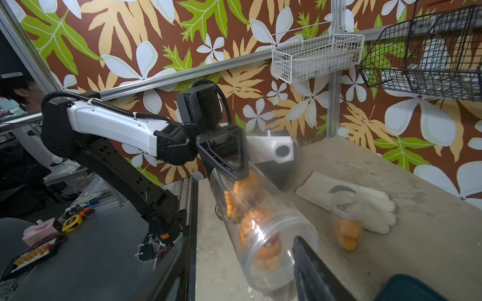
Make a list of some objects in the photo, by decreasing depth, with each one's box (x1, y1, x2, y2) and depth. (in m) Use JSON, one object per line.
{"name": "yellow tape roll", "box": [62, 214, 83, 233], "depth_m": 0.652}
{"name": "white wire basket", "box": [272, 21, 365, 84], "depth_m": 0.544}
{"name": "white glove", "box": [295, 172, 396, 234], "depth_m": 0.428}
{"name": "orange snack", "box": [335, 233, 357, 251], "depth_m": 0.378}
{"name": "orange snack", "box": [337, 219, 362, 240], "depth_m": 0.369}

